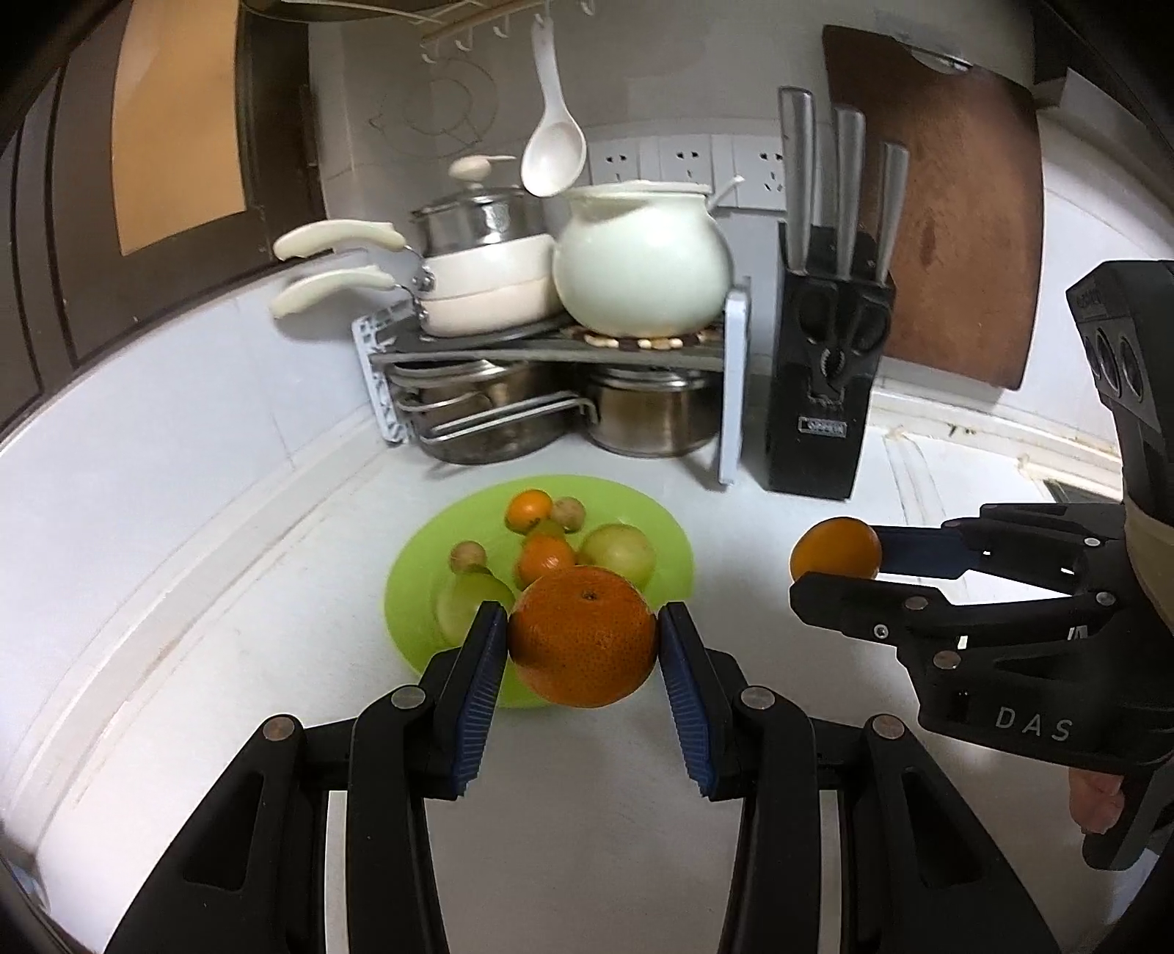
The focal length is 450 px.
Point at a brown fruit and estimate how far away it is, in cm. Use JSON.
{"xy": [580, 627], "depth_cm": 10.7}
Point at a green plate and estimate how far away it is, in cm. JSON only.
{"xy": [417, 577], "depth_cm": 31.8}
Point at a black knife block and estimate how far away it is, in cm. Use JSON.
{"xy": [833, 323], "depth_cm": 26.9}
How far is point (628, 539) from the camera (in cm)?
28.3
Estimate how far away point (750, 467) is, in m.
0.418
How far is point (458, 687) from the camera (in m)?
0.081
